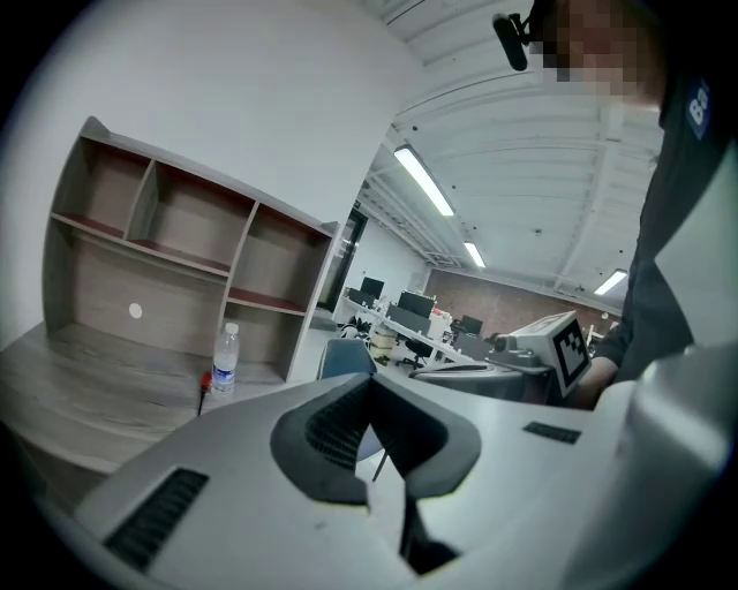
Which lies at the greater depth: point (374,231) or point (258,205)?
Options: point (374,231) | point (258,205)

point (374,231)

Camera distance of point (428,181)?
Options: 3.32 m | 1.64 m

1.64 m

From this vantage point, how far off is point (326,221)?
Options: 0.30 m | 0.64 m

0.64 m

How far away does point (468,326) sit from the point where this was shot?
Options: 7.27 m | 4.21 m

4.21 m

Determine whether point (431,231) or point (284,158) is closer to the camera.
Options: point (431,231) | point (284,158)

point (284,158)

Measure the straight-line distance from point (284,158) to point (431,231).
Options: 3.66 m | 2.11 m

3.66 m

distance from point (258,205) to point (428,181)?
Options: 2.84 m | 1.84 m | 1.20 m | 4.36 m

1.84 m

